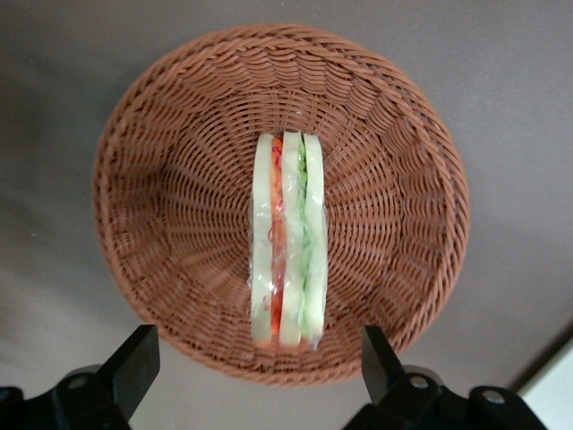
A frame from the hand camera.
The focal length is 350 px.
lens-to-pixel (163, 349) distance (inches): 15.4
pixel (244, 309) to the sandwich at (288, 236) dist (inches): 5.7
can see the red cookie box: N
